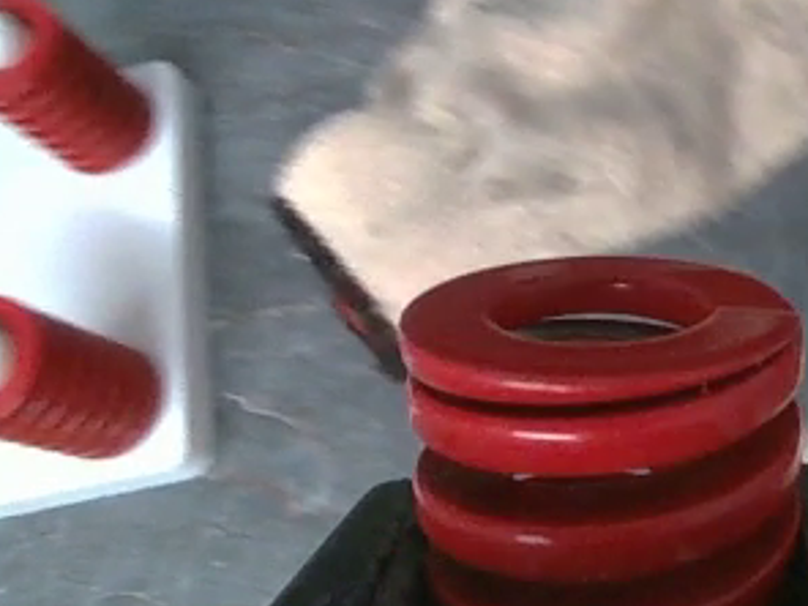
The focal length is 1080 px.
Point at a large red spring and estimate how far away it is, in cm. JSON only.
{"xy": [601, 399], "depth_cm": 7.0}
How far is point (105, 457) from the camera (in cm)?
27.1
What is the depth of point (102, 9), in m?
0.350
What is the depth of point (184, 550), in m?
0.279
